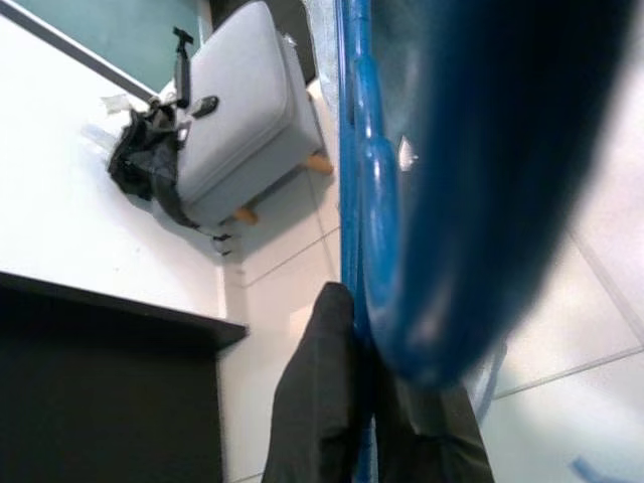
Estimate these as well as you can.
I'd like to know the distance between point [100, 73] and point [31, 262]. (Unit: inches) 27.9 inches
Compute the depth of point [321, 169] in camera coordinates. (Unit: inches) 46.5 inches
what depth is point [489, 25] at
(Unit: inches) 4.0 inches
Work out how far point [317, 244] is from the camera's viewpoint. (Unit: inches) 45.5 inches
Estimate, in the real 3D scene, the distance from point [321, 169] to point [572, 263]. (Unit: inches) 26.6 inches
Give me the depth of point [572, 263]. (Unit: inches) 30.8 inches
